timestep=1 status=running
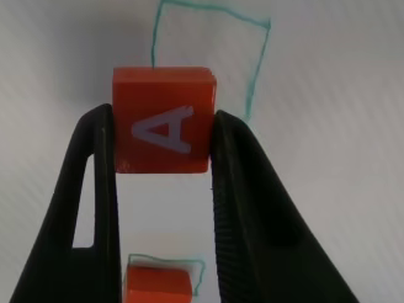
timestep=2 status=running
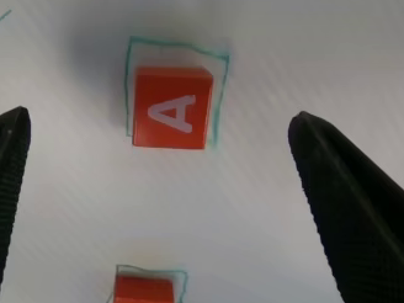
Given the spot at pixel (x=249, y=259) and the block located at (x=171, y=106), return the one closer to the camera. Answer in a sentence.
When the spot at pixel (x=249, y=259) and the block located at (x=171, y=106) are compared by distance to the camera, the closer is the block located at (x=171, y=106).

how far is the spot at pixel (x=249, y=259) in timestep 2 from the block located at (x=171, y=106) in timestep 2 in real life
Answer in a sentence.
The Euclidean distance from the block located at (x=171, y=106) in timestep 2 to the spot at pixel (x=249, y=259) in timestep 2 measures 9.5 centimeters.

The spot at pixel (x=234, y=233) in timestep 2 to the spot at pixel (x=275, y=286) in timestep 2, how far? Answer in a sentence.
Between the spot at pixel (x=234, y=233) in timestep 2 and the spot at pixel (x=275, y=286) in timestep 2, the distance is 4.0 centimeters.

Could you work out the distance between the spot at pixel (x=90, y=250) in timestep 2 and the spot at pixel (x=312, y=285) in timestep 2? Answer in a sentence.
The distance from the spot at pixel (x=90, y=250) in timestep 2 to the spot at pixel (x=312, y=285) in timestep 2 is 11.3 centimeters.

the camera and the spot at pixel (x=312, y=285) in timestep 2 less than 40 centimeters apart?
Yes

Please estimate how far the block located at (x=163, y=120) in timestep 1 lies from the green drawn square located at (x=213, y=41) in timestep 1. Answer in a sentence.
The distance of the block located at (x=163, y=120) in timestep 1 from the green drawn square located at (x=213, y=41) in timestep 1 is about 4.6 centimeters.

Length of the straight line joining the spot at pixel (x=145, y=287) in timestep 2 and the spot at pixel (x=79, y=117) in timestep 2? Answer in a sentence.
The direct distance between the spot at pixel (x=145, y=287) in timestep 2 and the spot at pixel (x=79, y=117) in timestep 2 works out to 9.2 centimeters.

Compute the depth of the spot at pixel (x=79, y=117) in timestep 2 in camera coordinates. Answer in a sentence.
Measured from the camera, the spot at pixel (x=79, y=117) in timestep 2 is 16.4 centimeters away.

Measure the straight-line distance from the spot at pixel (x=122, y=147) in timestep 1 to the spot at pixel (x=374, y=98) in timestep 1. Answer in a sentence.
The distance separating the spot at pixel (x=122, y=147) in timestep 1 and the spot at pixel (x=374, y=98) in timestep 1 is roughly 10.4 centimeters.

